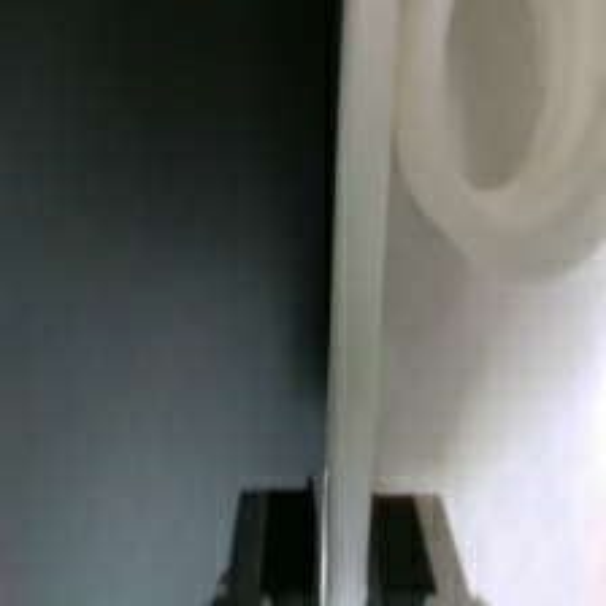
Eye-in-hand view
1. Estimate, in the real 3D scene, the distance from the point at 185,266 to the point at 33,144. Report lengths in millimetres. Leave out the unit.
38
2. Can you tell how far the point at 4,263 is from the camera in millimetres? Leave out the unit.
103
3. What distance separates the point at 261,47 from the camera in millimetres? Leave out the unit.
92
4. How far from the camera would you say the point at 33,144 is in millimetres? Leave out the unit.
98
5. From the camera, how far is the point at 204,388 in millimetres? Leave out the unit.
103
6. The point at 77,263 — depth in millimetres? Leave out the unit.
102
7. Need depth of the point at 252,166 from the camera. Report lengths in millimetres. Leave out the unit.
96
8. depth from camera for the point at 185,266
Report lengths in millimetres. Leave out the unit.
100
